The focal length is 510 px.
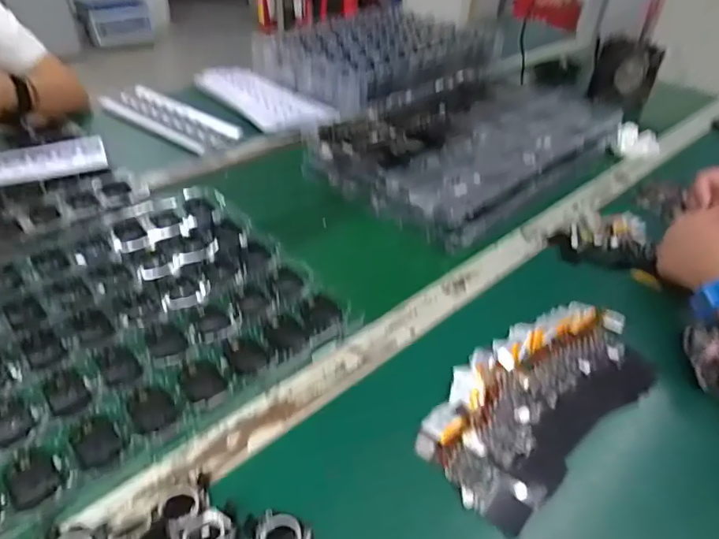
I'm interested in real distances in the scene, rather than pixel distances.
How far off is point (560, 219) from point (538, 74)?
0.783 m

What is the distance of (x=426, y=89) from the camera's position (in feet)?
2.959

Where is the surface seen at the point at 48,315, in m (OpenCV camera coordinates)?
(-0.315, 0.047, 0.513)

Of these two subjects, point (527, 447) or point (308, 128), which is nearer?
point (527, 447)

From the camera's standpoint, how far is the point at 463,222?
633 millimetres

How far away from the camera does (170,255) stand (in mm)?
598

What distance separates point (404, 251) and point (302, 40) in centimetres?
64.1

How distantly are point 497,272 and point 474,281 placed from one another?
3.5cm

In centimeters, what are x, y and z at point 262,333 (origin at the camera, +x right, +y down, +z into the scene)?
(-9.6, 6.4, 50.5)

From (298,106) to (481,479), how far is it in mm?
745

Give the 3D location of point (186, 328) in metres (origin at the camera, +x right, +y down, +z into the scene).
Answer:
(-0.172, 0.059, 0.503)

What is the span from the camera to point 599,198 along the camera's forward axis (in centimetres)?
75.4

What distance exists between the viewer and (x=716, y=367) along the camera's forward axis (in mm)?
477

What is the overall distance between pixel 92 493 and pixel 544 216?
63.3 cm

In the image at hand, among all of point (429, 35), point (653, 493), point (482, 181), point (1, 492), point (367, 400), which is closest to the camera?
point (1, 492)

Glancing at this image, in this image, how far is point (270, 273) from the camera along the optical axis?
57.3 centimetres

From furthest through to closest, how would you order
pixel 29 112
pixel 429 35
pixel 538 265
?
1. pixel 429 35
2. pixel 29 112
3. pixel 538 265

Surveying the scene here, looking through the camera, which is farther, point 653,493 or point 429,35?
point 429,35

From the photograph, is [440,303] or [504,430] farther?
[440,303]

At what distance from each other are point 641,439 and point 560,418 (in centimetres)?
8.2

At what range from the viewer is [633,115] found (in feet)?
3.648

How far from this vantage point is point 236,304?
20.95 inches

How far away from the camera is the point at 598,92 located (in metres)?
1.077
